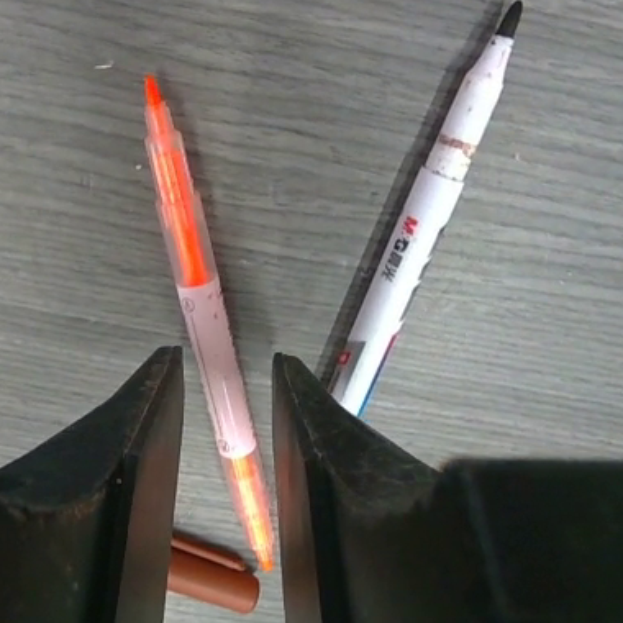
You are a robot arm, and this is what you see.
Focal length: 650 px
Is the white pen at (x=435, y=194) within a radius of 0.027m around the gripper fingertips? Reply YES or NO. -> NO
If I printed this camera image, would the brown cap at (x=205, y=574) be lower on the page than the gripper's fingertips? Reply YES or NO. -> YES
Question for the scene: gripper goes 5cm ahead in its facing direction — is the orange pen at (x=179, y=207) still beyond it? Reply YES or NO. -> NO
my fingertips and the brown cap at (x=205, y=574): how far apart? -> approx 3in
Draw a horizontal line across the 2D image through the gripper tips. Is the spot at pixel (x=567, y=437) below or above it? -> below
